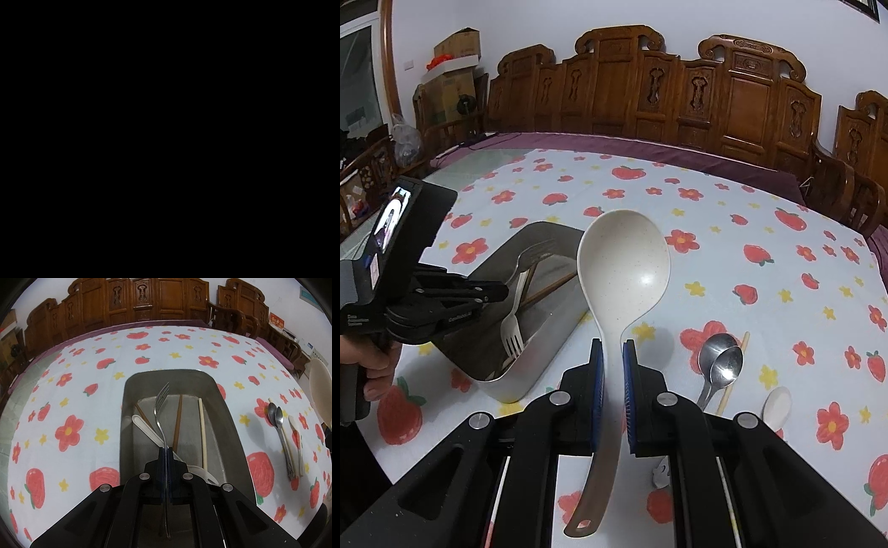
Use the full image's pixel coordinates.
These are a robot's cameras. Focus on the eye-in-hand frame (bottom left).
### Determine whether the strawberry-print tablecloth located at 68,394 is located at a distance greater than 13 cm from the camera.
yes

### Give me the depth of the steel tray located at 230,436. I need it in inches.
5.4 in

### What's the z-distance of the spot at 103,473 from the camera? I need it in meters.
0.146 m

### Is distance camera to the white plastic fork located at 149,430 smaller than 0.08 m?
no

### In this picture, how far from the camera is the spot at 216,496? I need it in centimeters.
6.6 cm

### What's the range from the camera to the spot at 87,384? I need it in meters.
0.238 m

